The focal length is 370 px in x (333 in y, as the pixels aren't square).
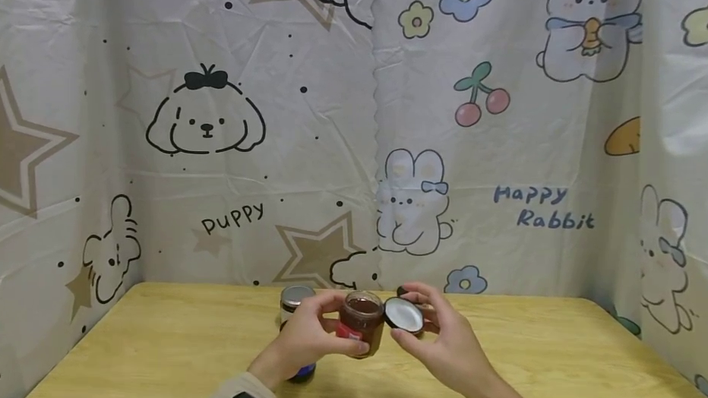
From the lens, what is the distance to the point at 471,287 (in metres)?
0.862

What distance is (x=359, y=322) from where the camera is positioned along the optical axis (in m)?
0.479

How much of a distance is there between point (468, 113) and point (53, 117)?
71.6 cm

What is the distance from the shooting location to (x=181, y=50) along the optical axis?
0.647 meters

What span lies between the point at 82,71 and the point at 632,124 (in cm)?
99.8

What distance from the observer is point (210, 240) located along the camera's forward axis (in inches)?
31.28

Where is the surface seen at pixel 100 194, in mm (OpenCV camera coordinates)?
(-489, -8, 668)

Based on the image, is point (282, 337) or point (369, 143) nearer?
point (282, 337)

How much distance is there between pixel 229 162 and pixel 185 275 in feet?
1.024

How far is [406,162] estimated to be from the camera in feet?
2.516

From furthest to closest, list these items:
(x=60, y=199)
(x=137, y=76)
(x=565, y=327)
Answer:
1. (x=565, y=327)
2. (x=137, y=76)
3. (x=60, y=199)

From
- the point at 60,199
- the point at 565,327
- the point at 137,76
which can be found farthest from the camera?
the point at 565,327

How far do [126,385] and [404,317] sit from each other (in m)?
0.426

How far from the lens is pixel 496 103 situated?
2.458 ft

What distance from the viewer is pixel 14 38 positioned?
47.3 centimetres

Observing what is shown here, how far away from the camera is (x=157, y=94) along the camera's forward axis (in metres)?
0.666

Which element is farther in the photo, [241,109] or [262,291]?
[262,291]

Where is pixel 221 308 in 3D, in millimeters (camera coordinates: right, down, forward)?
(-269, 246, 744)

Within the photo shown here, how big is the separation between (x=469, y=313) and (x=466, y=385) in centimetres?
41.5

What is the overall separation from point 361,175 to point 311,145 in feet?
0.401

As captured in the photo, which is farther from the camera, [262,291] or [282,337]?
[262,291]

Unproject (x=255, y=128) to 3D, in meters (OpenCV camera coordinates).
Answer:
(-0.196, -0.156, 0.719)

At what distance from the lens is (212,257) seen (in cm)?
80.0
